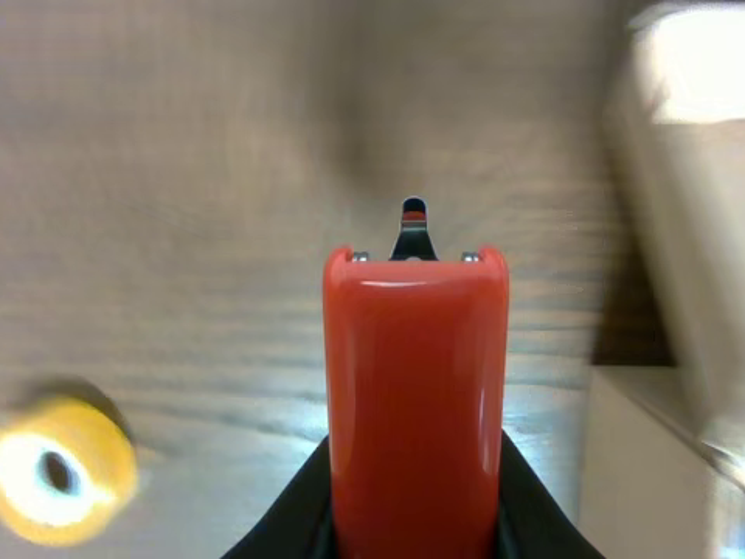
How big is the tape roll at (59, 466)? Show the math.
Real size ≈ 5.5 cm
Opposite edges: (12, 426), (108, 522)
Size in the image = √((108 − 12)² + (522 − 426)²) = 136 px
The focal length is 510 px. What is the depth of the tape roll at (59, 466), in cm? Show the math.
Depth = focal length × real size ÷ size in the image = 510 × 5.5 ÷ 136 = 20.6 cm
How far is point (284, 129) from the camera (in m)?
0.208
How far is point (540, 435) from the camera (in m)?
0.224
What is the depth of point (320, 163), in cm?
21.0
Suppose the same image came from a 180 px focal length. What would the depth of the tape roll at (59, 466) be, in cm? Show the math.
Depth = focal length × real size ÷ size in the image = 180 × 5.5 ÷ 136 = 7.3 cm
